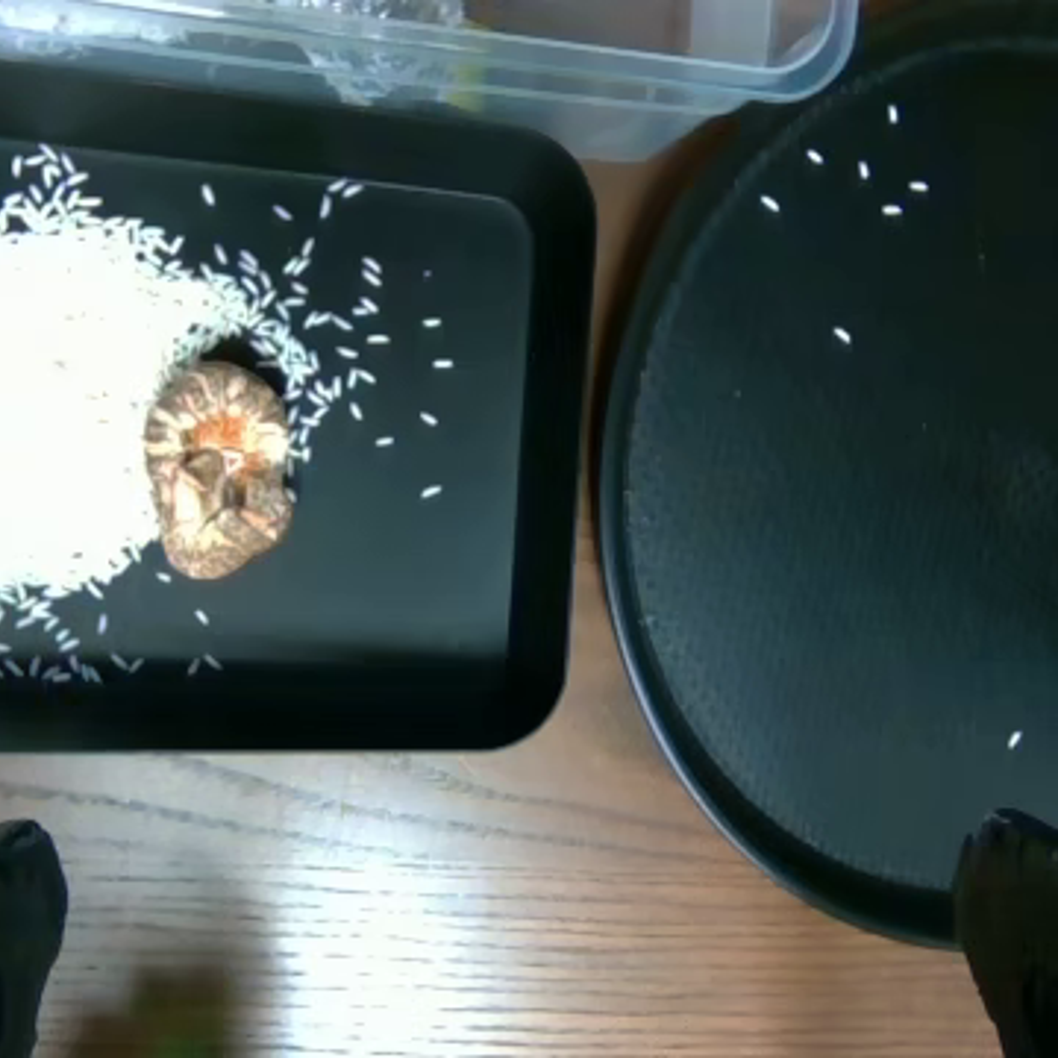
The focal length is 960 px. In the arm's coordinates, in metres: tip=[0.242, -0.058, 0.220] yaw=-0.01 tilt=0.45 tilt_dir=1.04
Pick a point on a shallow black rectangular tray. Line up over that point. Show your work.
Shallow black rectangular tray: pixel (392, 627)
Where the gripper would land: (352, 582)
Gap right in the picture ≈ 0.014 m
Gap up in the picture ≈ -0.015 m
Picture right, in the arm's axes = (cos(yaw), sin(yaw)) = (cos(-0.01), sin(-0.01)) = (1.000, -0.010)
Picture up, in the arm's axes = (-sin(yaw), cos(yaw)) = (0.010, 1.000)
Move = gap right · picture right + gap up · picture up = 0.014 · (1.000, -0.010) + (-0.015) · (0.010, 1.000) = (0.014, -0.015) m
Target = tip + move = (0.242, -0.058) + (0.014, -0.015) = (0.256, -0.073) m
Distance to move = √(0.014² + (-0.015)²) = 0.021 m
Already lined up (within 0.02 m)? 0.021 ≥ 0.02, so no
